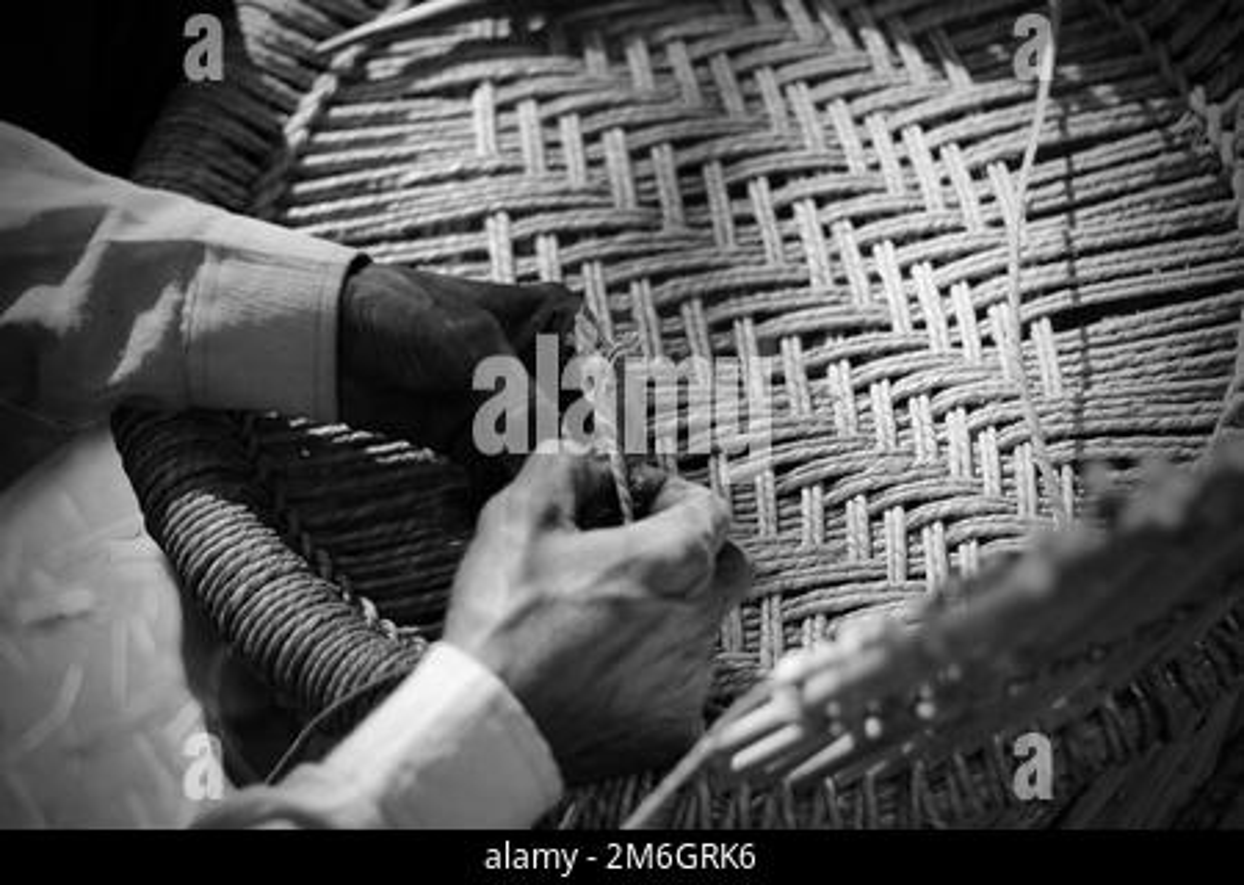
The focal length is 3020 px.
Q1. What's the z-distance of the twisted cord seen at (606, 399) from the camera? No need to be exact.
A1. Roughly 105 cm.

